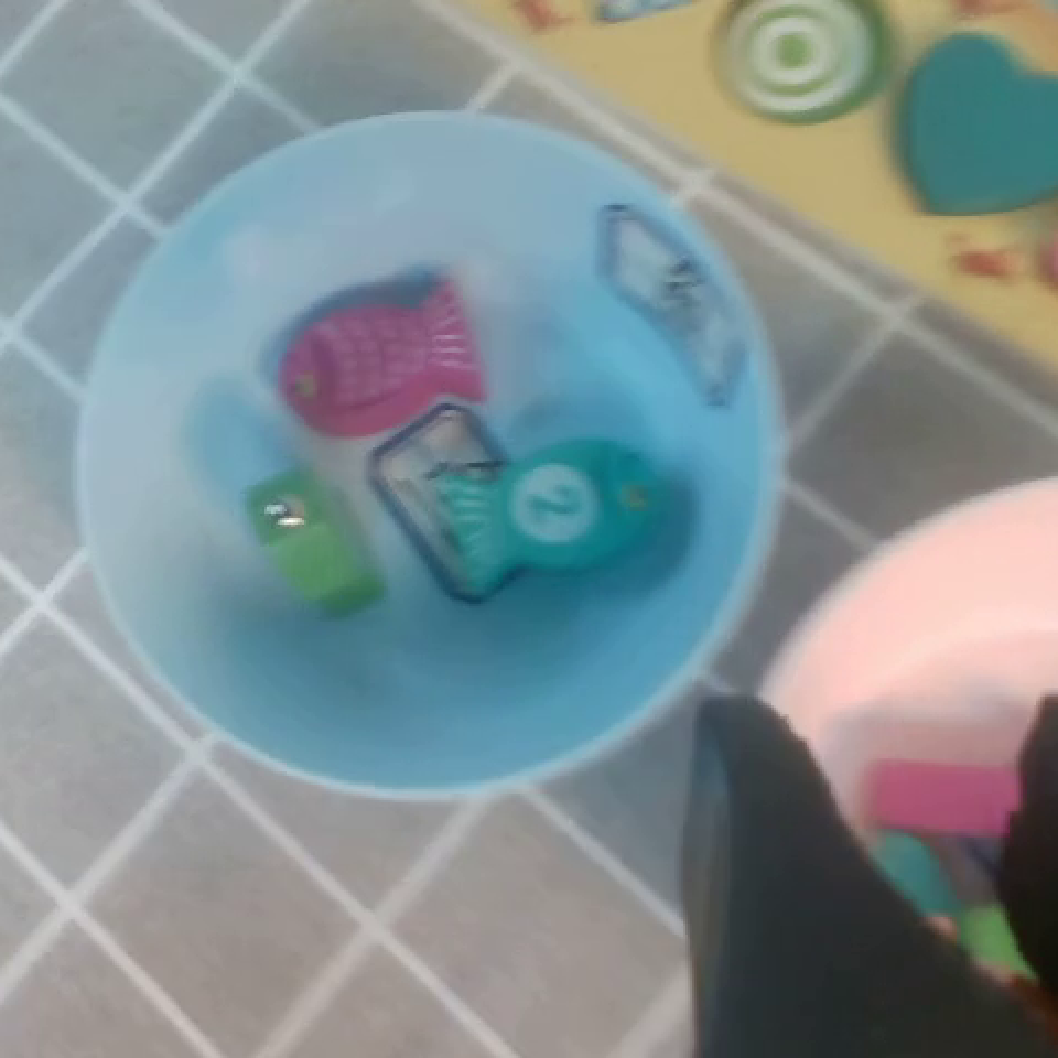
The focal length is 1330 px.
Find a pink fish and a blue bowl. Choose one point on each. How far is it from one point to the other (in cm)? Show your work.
Pink fish: pixel (378, 353), depth ≈ 26.6 cm
Blue bowl: pixel (148, 441), depth ≈ 25.5 cm
Gap across the image ≈ 4.8 cm
Depth gap = 26.6 - 25.5 = 1.1 cm
Straight-line distance = √(gap across the image² + depth gap²) = √(4.8² + 1.1²) = 4.9 cm
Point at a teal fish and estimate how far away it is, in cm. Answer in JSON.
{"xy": [554, 505], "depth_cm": 24.9}
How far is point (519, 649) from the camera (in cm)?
25.2
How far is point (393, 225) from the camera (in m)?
0.261
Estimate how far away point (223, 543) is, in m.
0.265
